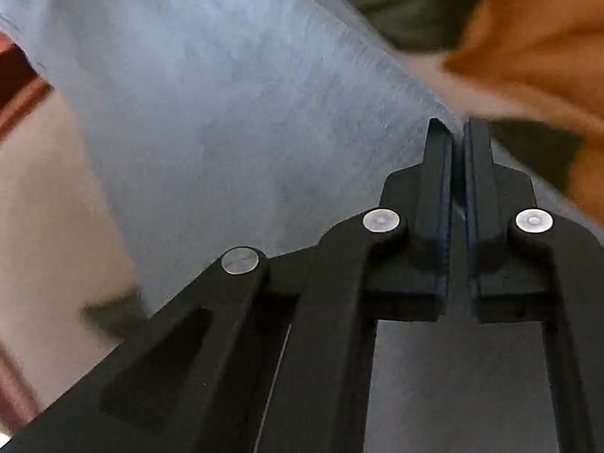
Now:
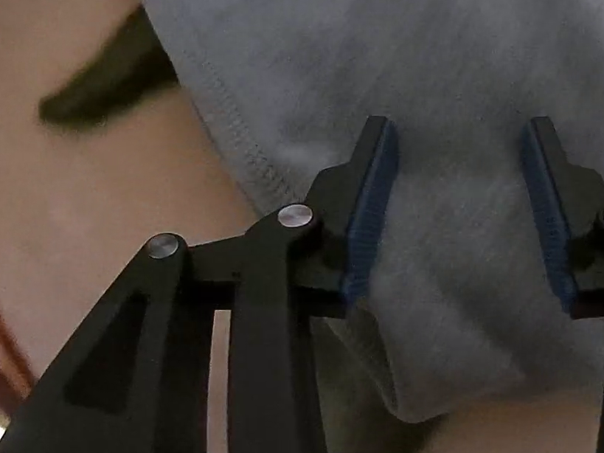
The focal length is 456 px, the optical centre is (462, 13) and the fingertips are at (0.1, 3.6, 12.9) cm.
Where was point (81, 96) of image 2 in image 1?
[121, 315]
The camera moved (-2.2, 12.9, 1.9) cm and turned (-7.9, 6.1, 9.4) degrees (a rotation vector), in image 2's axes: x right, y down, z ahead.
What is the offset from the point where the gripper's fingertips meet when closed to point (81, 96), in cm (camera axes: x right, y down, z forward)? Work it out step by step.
Match in image 1: (121, 315)
Lens distortion: too large to triangulate
Depth ≈ 12.0 cm
Right of the camera ≈ -13.9 cm
Down from the camera ≈ 3.0 cm
From the fingertips = (right, down, depth) - fingertips = (-13.9, 3.0, 12.0) - (0.1, 3.6, 12.9) = (-14.0, -0.6, -0.9) cm
Is that point where the fingertips would close? no
